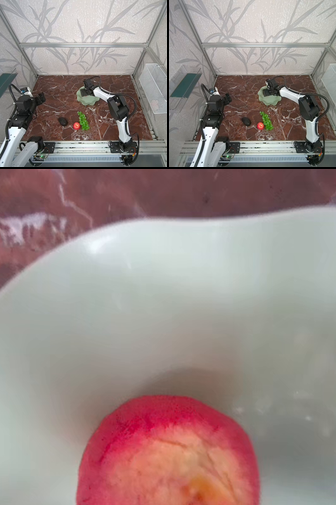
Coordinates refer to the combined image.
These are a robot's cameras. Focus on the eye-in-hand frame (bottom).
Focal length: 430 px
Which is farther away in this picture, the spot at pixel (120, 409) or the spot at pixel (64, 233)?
spot at pixel (64, 233)
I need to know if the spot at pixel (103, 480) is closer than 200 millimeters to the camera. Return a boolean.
true
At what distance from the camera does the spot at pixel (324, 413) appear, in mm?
136
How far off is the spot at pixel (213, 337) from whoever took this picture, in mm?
127
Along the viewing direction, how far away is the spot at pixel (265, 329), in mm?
122
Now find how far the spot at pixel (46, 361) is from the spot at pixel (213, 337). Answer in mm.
49
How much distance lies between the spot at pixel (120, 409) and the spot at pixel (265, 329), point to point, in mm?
46
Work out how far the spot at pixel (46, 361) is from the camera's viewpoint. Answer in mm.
125
